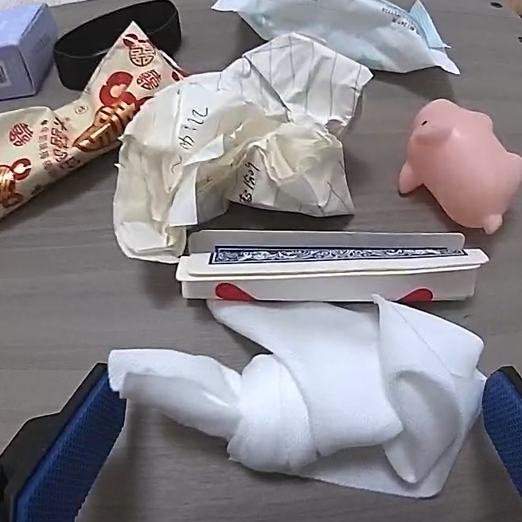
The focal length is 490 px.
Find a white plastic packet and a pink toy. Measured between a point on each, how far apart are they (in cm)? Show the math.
White plastic packet: at (386, 37), depth ≈ 20.4 cm
Pink toy: at (457, 155), depth ≈ 15.2 cm
Difference in the image plane ≈ 6.5 cm
Depth difference = 20.4 − 15.2 = 5.2 cm
Distance = √(difference in the image plane² + depth difference²) = √(6.5² + 5.2²) = 8.3 cm
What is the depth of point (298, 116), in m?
0.14
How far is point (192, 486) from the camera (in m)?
0.11
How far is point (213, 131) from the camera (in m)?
0.14
